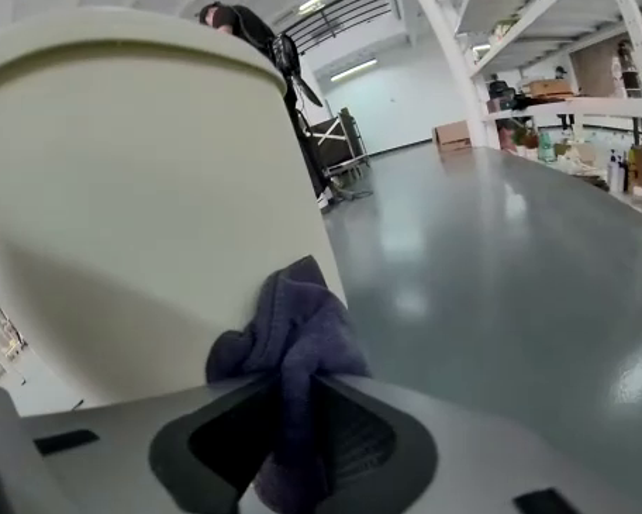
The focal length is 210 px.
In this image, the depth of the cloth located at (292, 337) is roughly 0.106m.
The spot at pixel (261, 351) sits 0.100m from the camera.
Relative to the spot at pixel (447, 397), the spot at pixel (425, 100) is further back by 3.919m.
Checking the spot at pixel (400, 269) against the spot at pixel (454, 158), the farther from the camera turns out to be the spot at pixel (454, 158).
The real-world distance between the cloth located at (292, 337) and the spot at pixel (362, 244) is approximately 0.635m.
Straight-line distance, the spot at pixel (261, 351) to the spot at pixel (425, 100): 6.006m.
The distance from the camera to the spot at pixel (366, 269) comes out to 0.562m.
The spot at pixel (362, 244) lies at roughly 0.716m from the camera.
